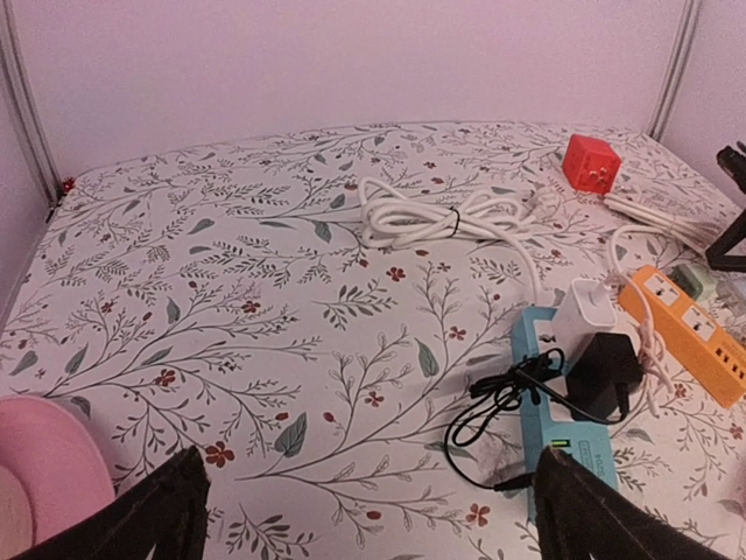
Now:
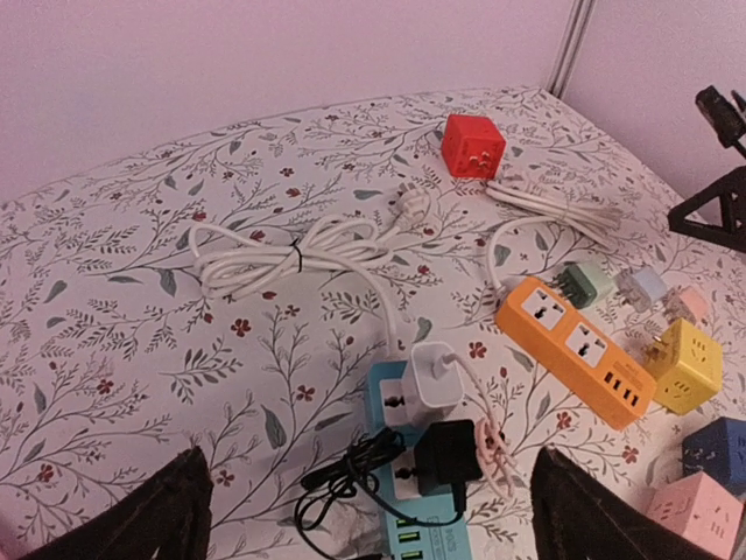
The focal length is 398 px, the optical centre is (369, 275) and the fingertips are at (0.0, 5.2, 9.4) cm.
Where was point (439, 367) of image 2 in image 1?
[596, 294]
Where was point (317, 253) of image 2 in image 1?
[472, 220]
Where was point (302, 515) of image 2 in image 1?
[454, 436]
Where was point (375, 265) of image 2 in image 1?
[519, 238]
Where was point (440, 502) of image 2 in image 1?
[588, 429]
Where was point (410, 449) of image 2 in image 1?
[563, 378]
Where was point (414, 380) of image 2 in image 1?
[576, 304]
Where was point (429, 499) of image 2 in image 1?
[580, 425]
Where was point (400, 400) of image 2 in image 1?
[551, 338]
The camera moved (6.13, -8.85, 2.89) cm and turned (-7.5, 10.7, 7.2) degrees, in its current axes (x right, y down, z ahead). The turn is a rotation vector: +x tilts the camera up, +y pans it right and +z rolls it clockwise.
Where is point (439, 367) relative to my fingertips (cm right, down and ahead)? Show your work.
In image 1: (596, 294)
Lens distortion: significant, but it mostly cancels in the depth
With the camera's turn undone = (596, 294) rotated by (7.5, -10.7, -7.2) degrees = (505, 220)
Disparity in y = 220 - 367 = -147 px
Pixels from centre = 220 - 275 = -55 px
Depth = (focal length * move down - pixels from centre * move ahead) / disparity = (398 * (-8.85) - (-55) * 2.89) / (-147) = (-3522.3 - (-158.95)) / (-147) = -3363.35 / (-147) = 22.9 cm
Right of the camera = (x - centre x) * depth / focal length = (439 - 369) * 22.9 / 398 = 4.0 cm
Down from the camera = (y - centre y) * depth / focal length = (367 - 275) * 22.9 / 398 = 5.3 cm
Offset = (right, down, depth) - fingertips = (4.0, 5.3, 22.9) - (0.0, 5.2, 9.4) = (4.0, 0.1, 13.5) cm
Between the fingers? no
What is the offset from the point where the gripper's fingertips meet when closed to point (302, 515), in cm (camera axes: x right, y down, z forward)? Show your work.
In image 1: (454, 436)
Lens distortion: too large to triangulate
Depth: about 22.3 cm
Right of the camera: about -4.3 cm
Down from the camera: about 15.5 cm
Offset = (right, down, depth) - fingertips = (-4.3, 15.5, 22.3) - (0.0, 5.2, 9.4) = (-4.3, 10.3, 12.9) cm
Between the fingers? no
